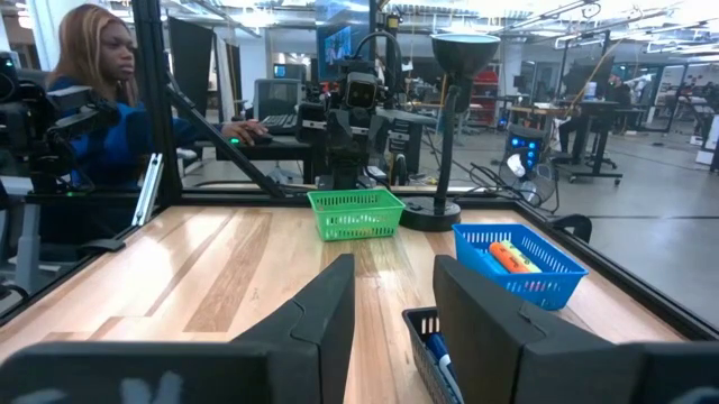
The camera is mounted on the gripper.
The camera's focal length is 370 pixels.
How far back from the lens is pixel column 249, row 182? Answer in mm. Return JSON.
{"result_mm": 864}

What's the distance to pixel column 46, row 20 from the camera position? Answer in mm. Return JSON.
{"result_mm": 3238}

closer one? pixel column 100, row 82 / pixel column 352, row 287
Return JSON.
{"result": "pixel column 352, row 287"}

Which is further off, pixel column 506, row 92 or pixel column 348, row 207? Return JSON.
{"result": "pixel column 506, row 92"}

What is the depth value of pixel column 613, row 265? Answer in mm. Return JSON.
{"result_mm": 512}

